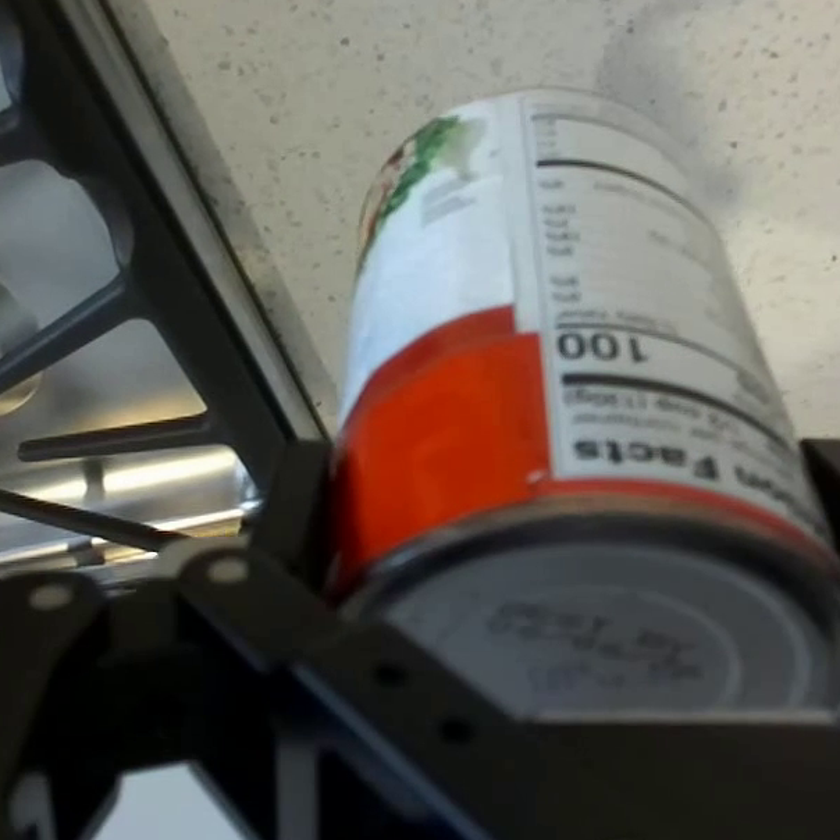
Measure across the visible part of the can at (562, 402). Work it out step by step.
True span ≈ 6.5 cm
Edges: (339, 399), (784, 405)
Span in pixels = √((784 - 339)² + (405 - 399)²) = 445 px
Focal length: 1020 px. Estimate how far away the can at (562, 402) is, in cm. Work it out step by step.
Distance = focal length × true span / span in pixels = 1020 × 6.5 / 445 = 14.9 cm
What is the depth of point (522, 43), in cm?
29.9
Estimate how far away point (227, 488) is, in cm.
46.8
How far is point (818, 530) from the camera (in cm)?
12.9
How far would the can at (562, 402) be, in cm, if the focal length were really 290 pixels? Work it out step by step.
Distance = focal length × true span / span in pixels = 290 × 6.5 / 445 = 4.2 cm
